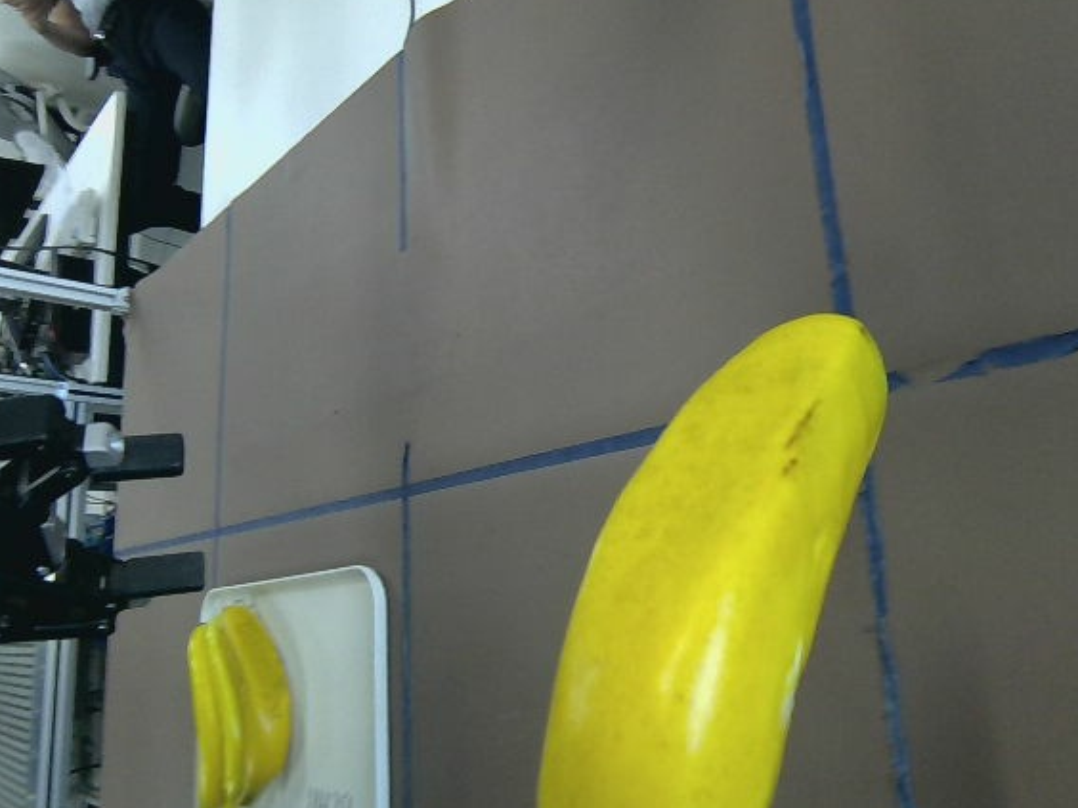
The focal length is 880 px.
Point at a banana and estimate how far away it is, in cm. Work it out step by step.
Location: (698, 606)
Edges: (592, 557), (814, 621)
Size in pixels = √((814 - 592)² + (621 - 557)²) = 231 px
Real size ≈ 3.7 cm
Distance from the camera = focal length · real size / size in pixels = 880 · 3.7 / 231 = 14.1 cm
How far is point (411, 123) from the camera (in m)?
0.772
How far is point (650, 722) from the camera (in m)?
0.124
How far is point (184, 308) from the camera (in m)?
1.169
